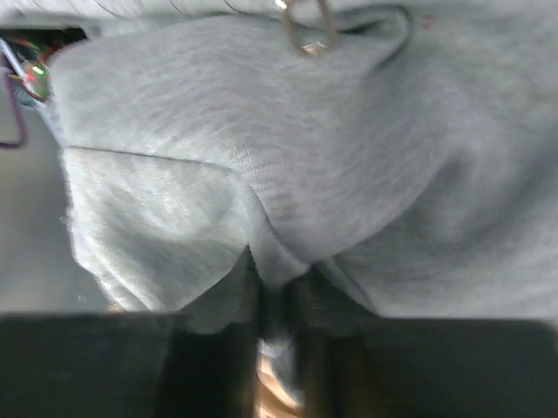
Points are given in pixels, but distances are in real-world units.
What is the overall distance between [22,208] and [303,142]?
1.367ft

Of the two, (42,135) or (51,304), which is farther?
(51,304)

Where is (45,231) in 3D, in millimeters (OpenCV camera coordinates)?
(-269, 20, 386)

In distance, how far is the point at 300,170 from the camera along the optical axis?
0.376ft

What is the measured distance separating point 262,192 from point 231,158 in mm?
17

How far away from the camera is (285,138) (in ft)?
0.385

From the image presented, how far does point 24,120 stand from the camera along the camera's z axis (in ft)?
1.205

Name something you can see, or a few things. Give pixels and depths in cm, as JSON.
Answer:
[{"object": "soft grey garment", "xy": [304, 157], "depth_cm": 11.6}]

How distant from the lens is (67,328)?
0.033 m

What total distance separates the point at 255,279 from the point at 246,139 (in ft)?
0.157

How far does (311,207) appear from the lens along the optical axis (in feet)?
0.372

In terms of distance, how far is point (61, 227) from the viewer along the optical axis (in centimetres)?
37.5

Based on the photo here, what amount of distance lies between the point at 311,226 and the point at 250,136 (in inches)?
1.48

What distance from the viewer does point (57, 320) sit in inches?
1.33

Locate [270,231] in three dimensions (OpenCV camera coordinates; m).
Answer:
(-0.003, 0.006, 0.113)

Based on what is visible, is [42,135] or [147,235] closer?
[147,235]

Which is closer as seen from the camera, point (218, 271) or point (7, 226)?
point (218, 271)

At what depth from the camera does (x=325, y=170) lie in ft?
0.380
